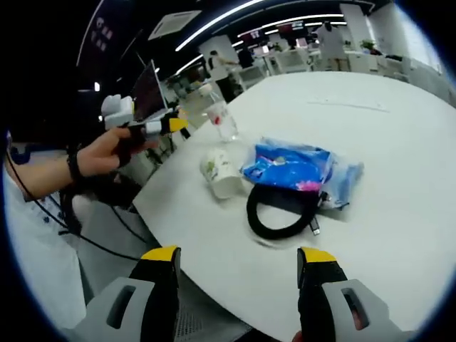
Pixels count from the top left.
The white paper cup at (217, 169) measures 5.3 centimeters across.
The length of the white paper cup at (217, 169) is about 9.8 centimeters.
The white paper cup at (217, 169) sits 26.8 centimeters from the camera.
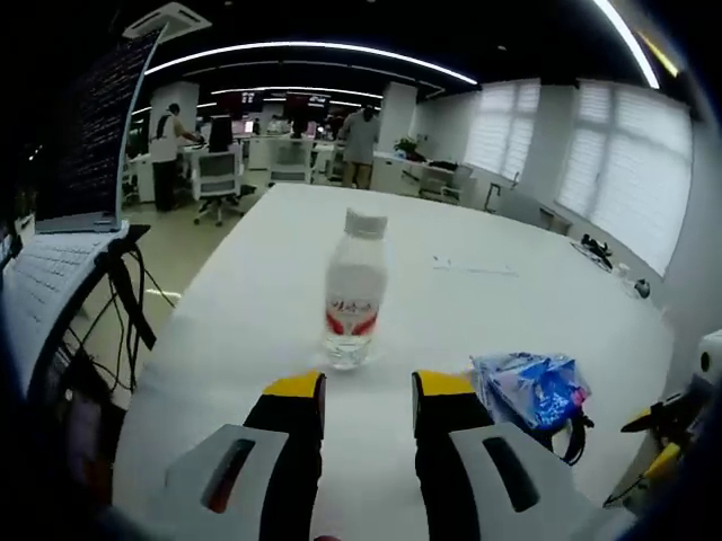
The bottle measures 5.0 centimeters across.
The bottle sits 19.2 centimeters from the camera.
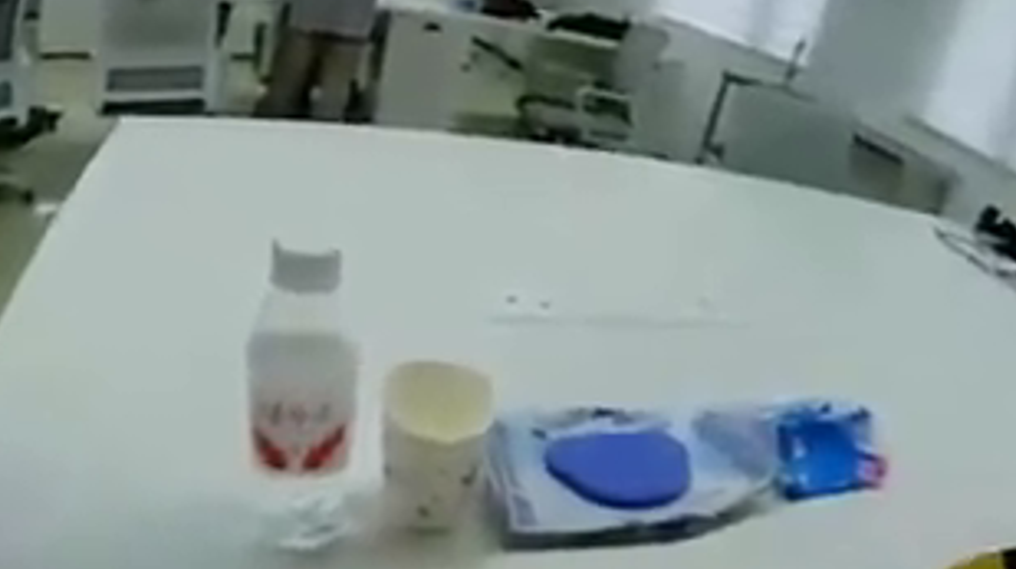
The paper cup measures 5.4 centimeters across.
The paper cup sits 38.7 centimeters from the camera.
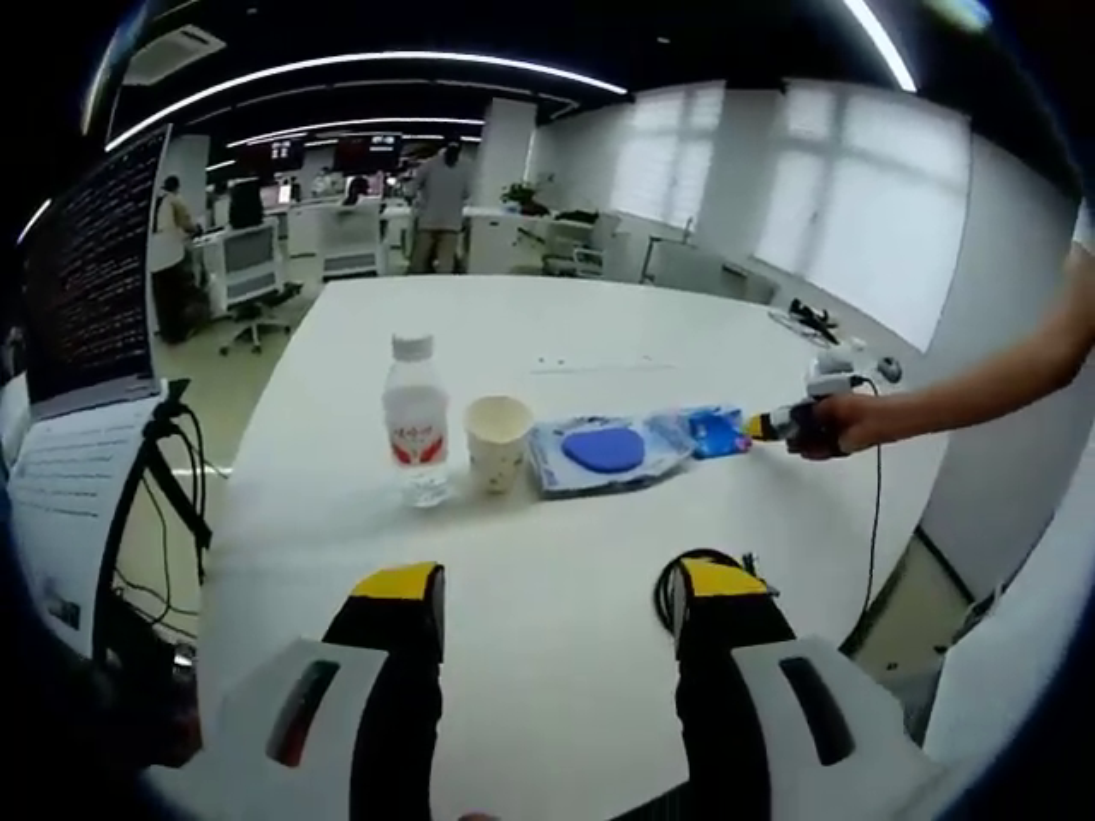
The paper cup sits 35.5 centimeters from the camera.
